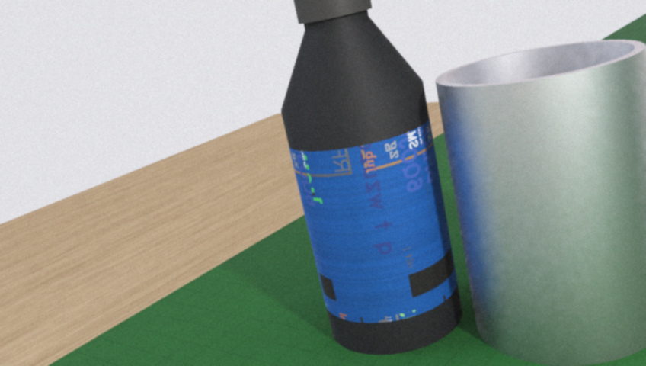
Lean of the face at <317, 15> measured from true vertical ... 0 deg
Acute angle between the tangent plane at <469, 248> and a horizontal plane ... 89 deg
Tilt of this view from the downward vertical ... 74 deg
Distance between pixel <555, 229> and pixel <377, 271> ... 7 centimeters
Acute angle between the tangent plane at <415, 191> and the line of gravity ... 0 deg
